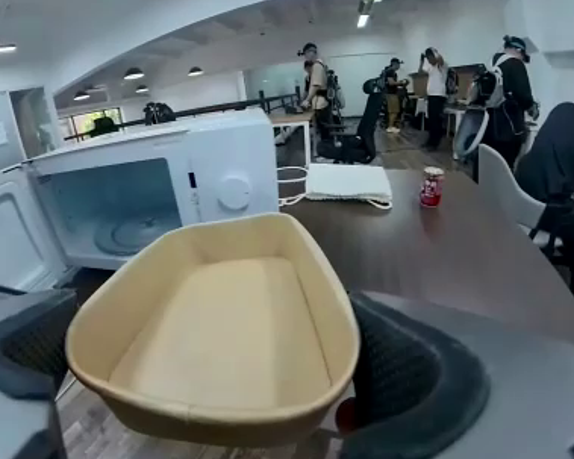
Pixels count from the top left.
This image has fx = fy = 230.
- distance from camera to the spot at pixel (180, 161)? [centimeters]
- 26.0 cm, roughly.
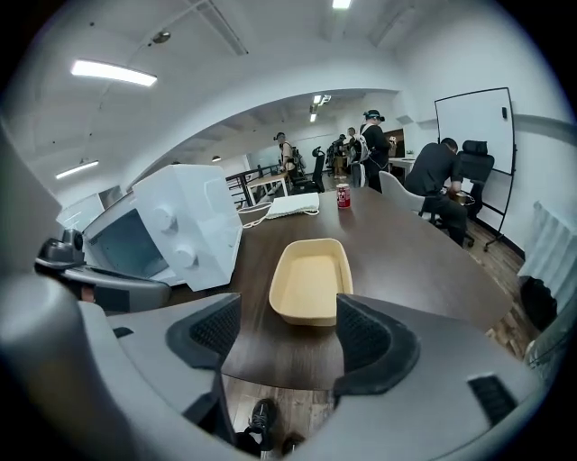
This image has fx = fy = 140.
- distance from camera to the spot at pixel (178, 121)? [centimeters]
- 204.0 cm, roughly.
